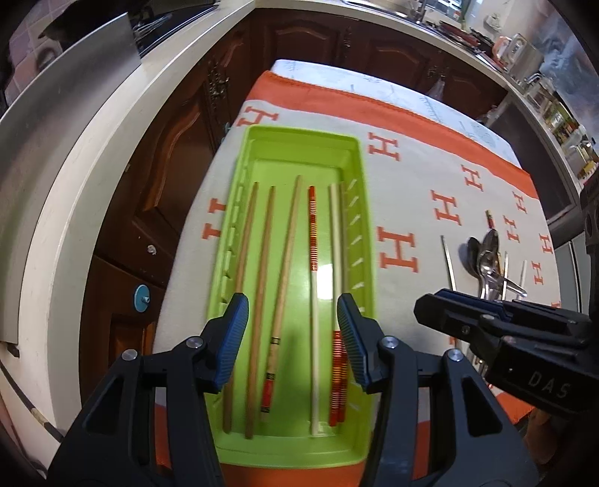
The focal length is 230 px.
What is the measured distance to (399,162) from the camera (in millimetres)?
274

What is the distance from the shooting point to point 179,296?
0.591 feet

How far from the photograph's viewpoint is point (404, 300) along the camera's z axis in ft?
0.665

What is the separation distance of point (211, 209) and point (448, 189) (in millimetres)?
307

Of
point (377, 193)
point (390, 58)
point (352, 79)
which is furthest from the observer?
point (390, 58)

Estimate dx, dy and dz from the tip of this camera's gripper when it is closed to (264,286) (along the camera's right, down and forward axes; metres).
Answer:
(-0.025, 0.008, 0.063)

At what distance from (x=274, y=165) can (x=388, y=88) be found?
0.331 metres

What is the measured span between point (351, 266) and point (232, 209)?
0.369ft

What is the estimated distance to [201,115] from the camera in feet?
1.215

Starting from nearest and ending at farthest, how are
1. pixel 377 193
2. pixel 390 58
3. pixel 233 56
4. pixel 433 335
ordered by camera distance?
pixel 433 335 < pixel 377 193 < pixel 233 56 < pixel 390 58

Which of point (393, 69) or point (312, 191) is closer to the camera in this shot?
point (312, 191)

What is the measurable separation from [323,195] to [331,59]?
0.723 meters

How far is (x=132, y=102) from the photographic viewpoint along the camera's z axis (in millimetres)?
156

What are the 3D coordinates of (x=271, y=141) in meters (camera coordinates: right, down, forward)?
(-0.023, -0.100, 0.227)

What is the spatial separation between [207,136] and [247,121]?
0.204 metres

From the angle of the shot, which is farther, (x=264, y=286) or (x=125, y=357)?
(x=264, y=286)

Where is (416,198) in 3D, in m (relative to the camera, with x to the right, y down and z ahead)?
(0.152, -0.047, 0.253)

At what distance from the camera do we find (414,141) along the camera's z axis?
0.977 ft

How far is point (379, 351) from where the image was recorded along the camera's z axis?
7.4 centimetres

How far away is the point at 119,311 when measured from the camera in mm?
192

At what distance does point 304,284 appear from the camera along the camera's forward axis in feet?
0.653

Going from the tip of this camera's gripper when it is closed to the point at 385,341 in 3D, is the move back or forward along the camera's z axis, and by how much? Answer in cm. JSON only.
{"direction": "back", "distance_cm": 5.5}

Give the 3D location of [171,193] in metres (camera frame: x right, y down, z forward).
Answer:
(-0.188, -0.066, 0.315)

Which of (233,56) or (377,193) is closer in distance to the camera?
(377,193)

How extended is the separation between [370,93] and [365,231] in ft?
1.050

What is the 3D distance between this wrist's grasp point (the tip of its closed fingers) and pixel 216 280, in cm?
5.6

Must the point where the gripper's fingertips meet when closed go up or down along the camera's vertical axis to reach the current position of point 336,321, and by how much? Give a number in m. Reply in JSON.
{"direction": "down", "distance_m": 0.039}
